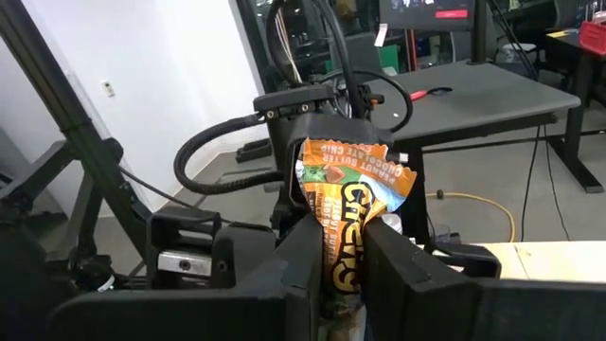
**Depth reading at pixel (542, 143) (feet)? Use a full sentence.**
The distance from the camera to pixel (542, 143) comes out to 8.3 feet.

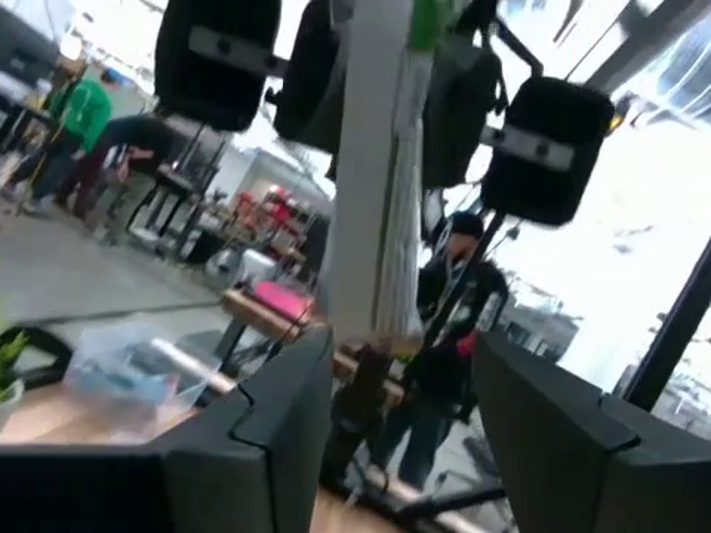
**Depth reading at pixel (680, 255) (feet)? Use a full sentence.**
The distance from the camera to pixel (680, 255) comes out to 12.9 feet.

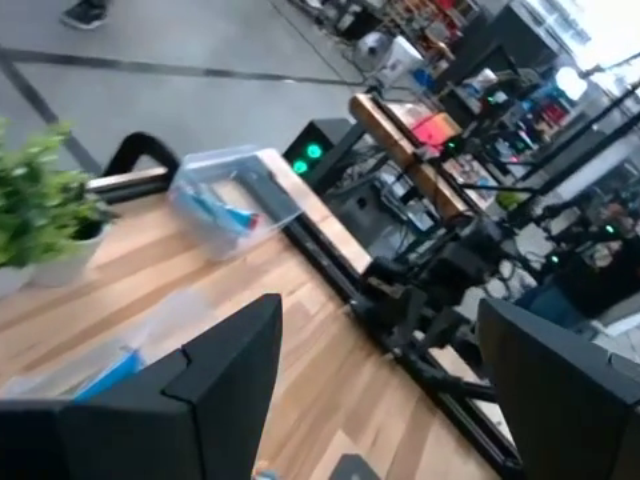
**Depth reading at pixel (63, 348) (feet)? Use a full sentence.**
The distance from the camera to pixel (63, 348) comes out to 1.4 feet.

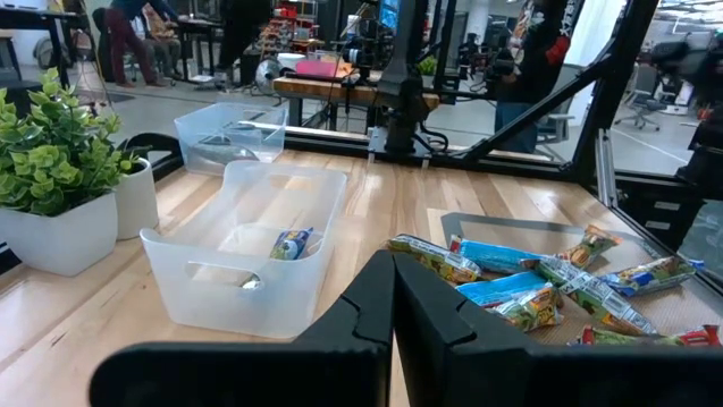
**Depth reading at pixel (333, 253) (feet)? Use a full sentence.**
The distance from the camera to pixel (333, 253) comes out to 1.4 feet.

